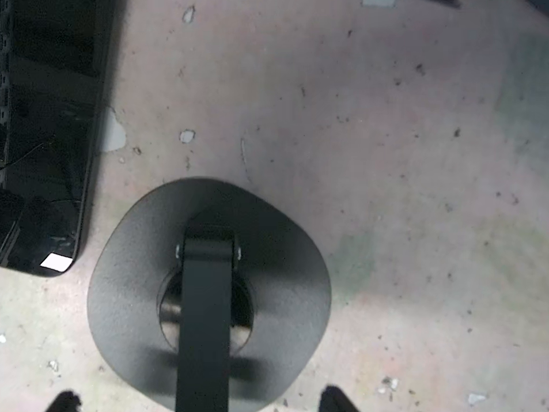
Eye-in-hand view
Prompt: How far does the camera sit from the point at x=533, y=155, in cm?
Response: That's 14.6 centimeters.

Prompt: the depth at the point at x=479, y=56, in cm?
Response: That's 13.6 centimeters.

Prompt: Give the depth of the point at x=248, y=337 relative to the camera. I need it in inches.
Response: The depth is 5.5 inches.

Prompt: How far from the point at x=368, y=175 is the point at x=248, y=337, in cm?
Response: About 6.6 centimeters apart.

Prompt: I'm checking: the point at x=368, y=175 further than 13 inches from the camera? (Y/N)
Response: N

